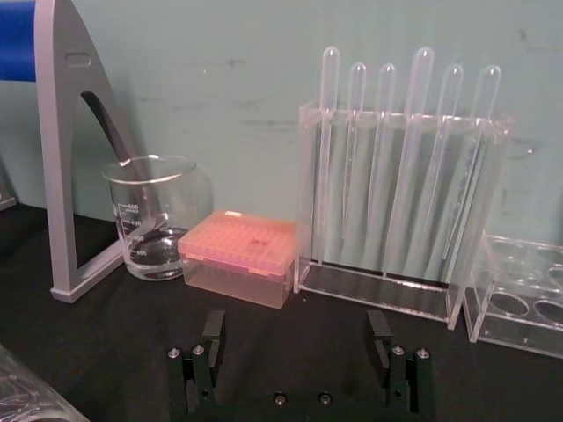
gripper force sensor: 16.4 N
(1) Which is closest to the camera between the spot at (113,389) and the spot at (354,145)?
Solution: The spot at (113,389).
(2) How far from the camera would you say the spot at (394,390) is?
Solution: 12.4 centimetres.
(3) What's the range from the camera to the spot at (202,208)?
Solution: 43.8 centimetres.
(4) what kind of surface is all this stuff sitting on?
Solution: a black tabletop
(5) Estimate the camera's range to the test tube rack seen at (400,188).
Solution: 34.3 centimetres.
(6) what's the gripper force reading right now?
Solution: The gripper force sensor reads 16.4 N.
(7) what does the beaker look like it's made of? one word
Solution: Glass
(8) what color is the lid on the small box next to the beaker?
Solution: The lid is a pinkish orange.
